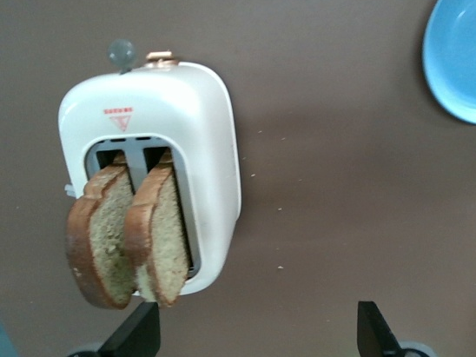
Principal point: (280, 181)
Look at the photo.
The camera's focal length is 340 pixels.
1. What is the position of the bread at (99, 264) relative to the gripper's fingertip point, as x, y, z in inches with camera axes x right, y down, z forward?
(-5.0, 0.0, 3.5)
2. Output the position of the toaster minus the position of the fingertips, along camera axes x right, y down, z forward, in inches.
(-3.2, -5.0, 4.4)
